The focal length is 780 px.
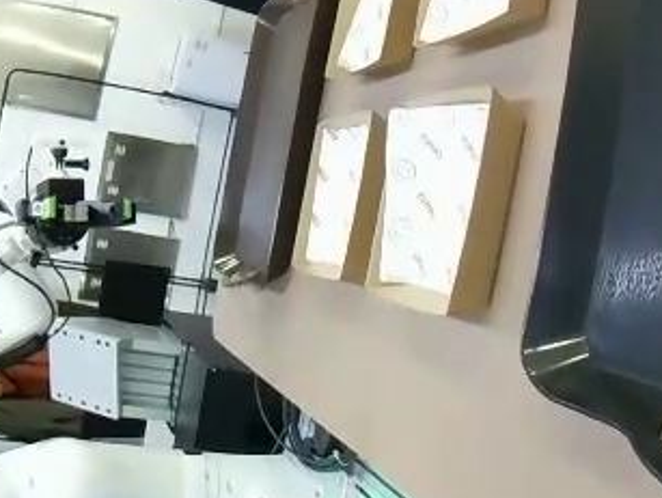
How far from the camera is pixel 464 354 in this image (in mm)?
504

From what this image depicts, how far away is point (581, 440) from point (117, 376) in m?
1.780

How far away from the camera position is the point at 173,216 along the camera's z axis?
14.104ft

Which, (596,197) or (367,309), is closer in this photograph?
(596,197)

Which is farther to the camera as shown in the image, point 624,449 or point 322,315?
point 322,315

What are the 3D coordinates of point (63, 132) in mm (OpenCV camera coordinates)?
(-1439, -657, 4060)

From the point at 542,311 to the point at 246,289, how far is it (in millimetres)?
662

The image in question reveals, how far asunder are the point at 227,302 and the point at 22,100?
3.387 m

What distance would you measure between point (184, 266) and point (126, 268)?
191.6 cm

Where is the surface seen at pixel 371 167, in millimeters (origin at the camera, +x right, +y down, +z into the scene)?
(34, -68, 642)

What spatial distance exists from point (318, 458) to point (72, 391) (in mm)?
1278

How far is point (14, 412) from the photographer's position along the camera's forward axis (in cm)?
373.5

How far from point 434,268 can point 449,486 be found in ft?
0.489

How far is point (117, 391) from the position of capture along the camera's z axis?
2007 mm

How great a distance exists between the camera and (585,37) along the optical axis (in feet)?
1.289

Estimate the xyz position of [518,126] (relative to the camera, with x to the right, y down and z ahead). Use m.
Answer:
(0.118, -0.079, 0.482)

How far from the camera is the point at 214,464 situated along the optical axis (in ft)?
3.215

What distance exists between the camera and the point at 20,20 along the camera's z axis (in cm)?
398.6

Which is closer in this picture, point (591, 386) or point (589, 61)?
point (591, 386)

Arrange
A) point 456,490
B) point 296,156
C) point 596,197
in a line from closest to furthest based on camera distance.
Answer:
point 596,197, point 456,490, point 296,156

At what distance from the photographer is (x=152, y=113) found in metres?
4.227

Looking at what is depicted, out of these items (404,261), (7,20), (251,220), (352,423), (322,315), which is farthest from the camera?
(7,20)

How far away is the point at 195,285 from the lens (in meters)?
4.341
